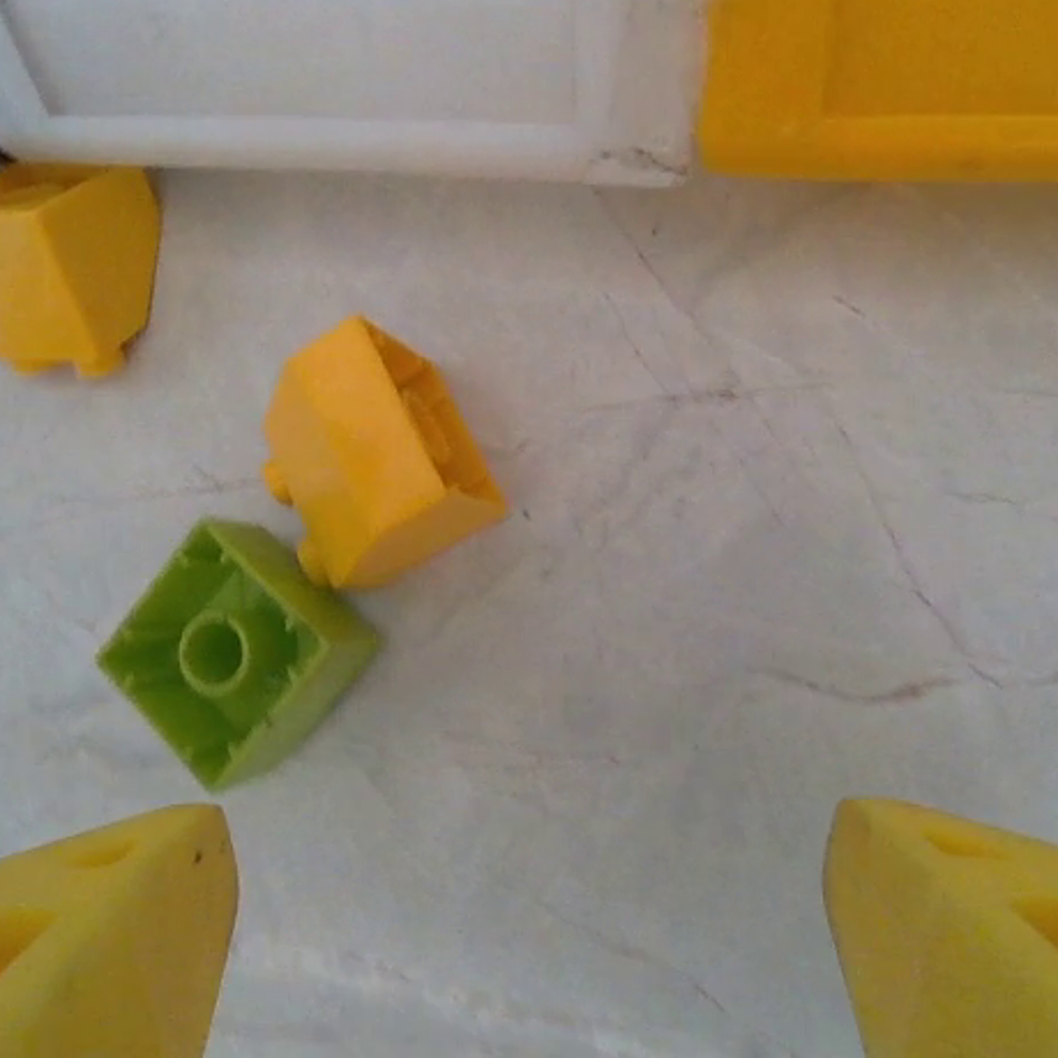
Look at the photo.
Edge to edge, the lime green lego at 233,653 spans 3.6 centimeters.
As for the lime green lego at 233,653 and the yellow lego at 376,464, the farther away is the lime green lego.
The scene depth at the white bin is 12.1 centimeters.
